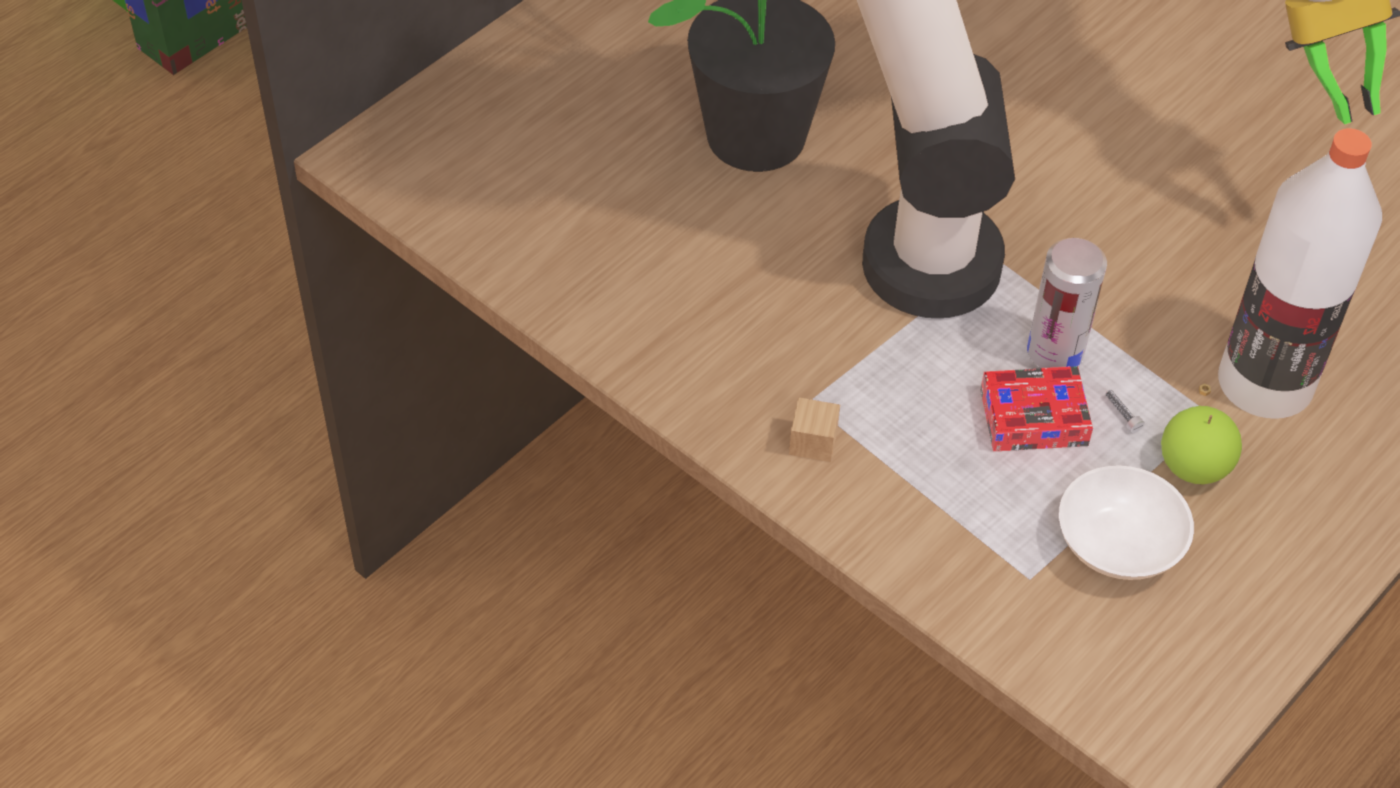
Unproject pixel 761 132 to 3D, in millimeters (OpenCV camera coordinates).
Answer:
(59, -251, 2084)

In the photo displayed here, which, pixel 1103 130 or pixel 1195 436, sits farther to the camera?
pixel 1103 130

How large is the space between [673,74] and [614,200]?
185 mm

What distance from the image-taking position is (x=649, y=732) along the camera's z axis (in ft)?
8.539

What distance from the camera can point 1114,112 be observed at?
7.224 feet

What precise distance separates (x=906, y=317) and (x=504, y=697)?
0.857m

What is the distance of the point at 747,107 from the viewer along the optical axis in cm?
205.0

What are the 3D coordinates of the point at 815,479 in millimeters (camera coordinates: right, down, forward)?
(102, 75, 1916)

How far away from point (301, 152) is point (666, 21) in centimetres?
40.5

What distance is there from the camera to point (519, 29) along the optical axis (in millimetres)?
2262

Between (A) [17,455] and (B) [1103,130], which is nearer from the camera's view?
(B) [1103,130]

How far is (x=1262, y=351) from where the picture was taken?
1.905 m

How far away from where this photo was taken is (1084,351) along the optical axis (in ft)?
6.508

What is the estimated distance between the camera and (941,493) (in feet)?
6.260

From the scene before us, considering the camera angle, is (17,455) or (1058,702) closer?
(1058,702)

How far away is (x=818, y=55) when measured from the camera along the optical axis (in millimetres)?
2062

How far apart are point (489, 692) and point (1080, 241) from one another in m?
1.055
